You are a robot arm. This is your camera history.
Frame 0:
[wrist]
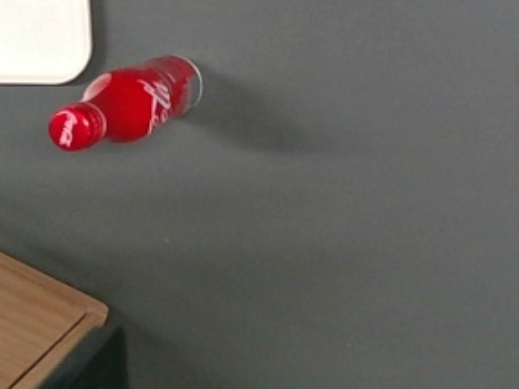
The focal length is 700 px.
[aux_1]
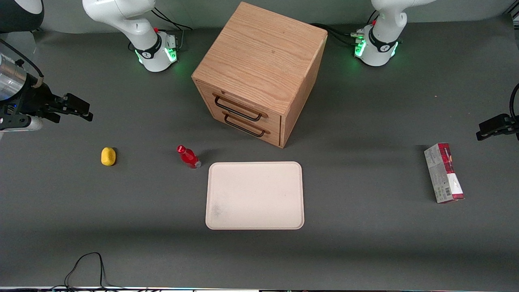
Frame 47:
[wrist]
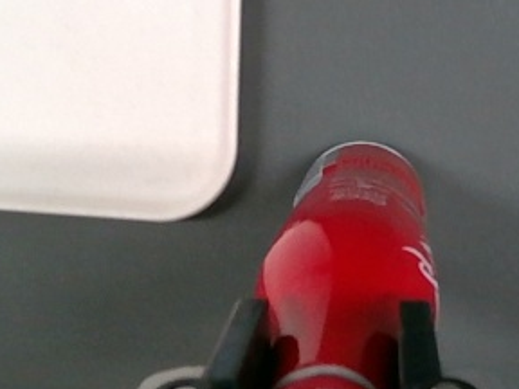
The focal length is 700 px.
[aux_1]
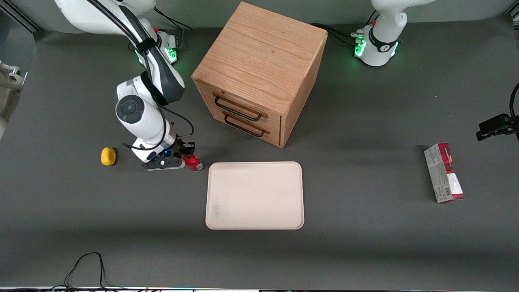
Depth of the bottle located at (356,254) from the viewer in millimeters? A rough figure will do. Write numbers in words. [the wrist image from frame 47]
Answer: One hundred sixty-eight millimetres.
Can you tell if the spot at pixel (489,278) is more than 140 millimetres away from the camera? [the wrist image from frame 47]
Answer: Yep.
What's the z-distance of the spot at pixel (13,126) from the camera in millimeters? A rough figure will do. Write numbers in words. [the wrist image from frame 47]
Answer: Three hundred twenty-two millimetres.
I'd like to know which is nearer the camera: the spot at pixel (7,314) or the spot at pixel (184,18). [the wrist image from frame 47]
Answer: The spot at pixel (184,18).
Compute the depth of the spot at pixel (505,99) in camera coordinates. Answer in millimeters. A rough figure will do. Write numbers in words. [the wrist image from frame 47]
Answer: Two hundred eighty-one millimetres.
